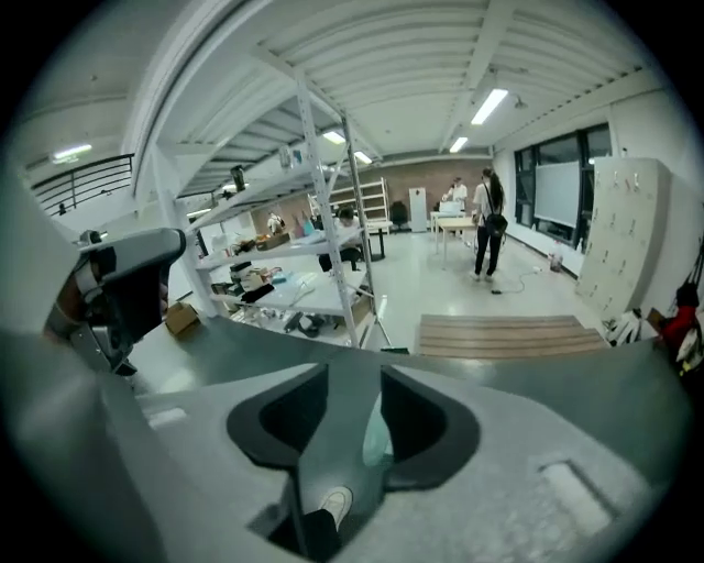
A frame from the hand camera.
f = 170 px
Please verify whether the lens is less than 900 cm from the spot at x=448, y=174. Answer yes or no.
Yes
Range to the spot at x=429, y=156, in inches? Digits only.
165.3
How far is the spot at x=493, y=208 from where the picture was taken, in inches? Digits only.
61.7
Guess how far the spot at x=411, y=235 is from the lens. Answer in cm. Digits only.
518.5
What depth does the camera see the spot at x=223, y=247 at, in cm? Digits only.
160.2
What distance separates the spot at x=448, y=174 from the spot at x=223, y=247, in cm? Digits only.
610.6
